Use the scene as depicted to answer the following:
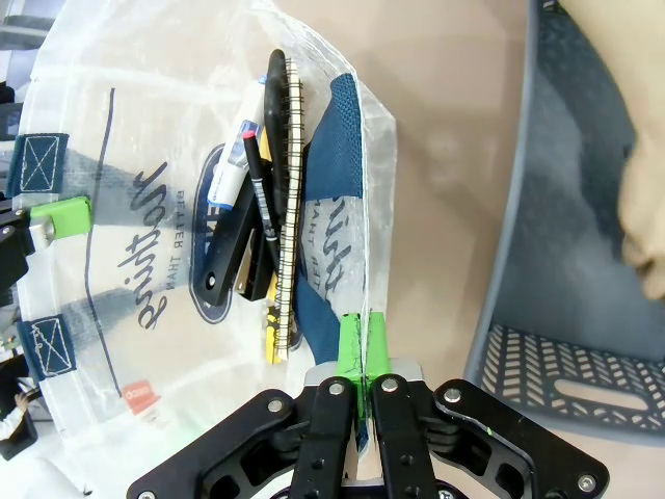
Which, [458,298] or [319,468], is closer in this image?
[319,468]

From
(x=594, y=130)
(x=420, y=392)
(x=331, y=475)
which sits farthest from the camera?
(x=594, y=130)

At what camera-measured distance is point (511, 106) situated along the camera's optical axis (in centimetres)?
28.6

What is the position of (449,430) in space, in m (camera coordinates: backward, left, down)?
(-0.095, -0.031, 0.048)

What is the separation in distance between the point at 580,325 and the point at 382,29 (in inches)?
13.11

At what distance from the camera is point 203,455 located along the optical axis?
8.0 cm

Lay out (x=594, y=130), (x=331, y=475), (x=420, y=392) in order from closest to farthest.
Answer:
1. (x=331, y=475)
2. (x=420, y=392)
3. (x=594, y=130)

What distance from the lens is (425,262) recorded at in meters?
0.331

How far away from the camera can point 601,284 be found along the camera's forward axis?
10.70 inches

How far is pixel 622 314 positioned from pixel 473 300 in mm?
144

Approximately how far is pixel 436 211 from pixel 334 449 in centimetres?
27.1

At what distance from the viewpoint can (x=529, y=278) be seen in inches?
11.57

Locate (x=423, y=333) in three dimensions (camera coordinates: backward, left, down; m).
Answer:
(-0.336, -0.079, 0.070)

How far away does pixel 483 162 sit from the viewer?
303mm

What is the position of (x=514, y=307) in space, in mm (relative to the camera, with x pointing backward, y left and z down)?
(-300, -153, 43)

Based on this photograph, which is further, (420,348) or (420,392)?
(420,348)

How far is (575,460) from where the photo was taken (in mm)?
66

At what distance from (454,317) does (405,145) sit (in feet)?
0.530

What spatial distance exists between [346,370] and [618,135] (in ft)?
1.010

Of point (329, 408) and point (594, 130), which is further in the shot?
point (594, 130)

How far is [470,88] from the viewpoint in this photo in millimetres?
300

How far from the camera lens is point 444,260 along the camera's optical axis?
324 millimetres

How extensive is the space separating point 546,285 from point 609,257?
6.5 cm
